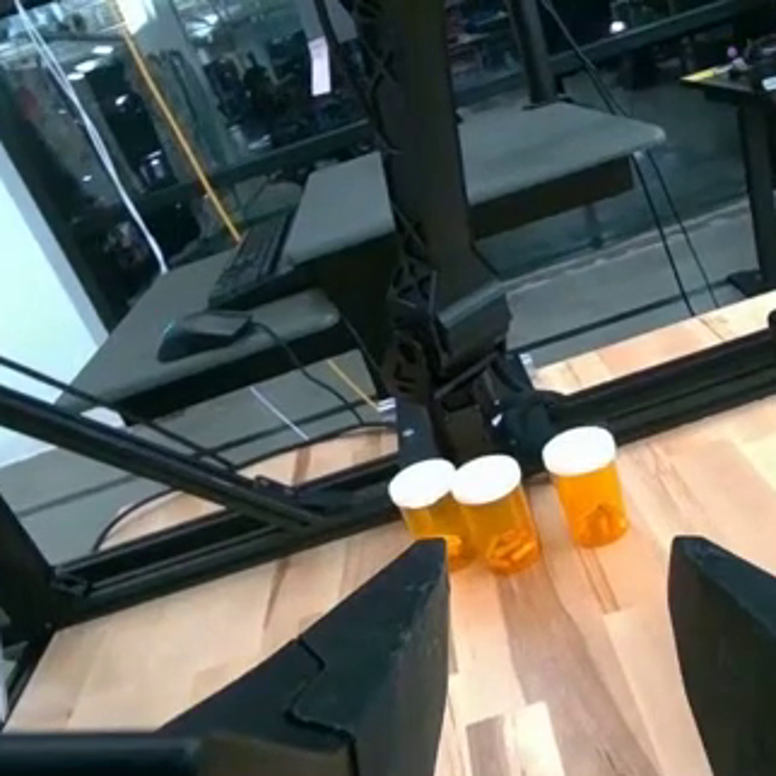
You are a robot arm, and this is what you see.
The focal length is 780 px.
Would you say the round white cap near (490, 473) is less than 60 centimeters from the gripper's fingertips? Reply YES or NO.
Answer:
YES
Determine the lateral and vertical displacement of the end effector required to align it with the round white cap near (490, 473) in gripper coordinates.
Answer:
left 1.5 centimeters, then down 14.7 centimeters
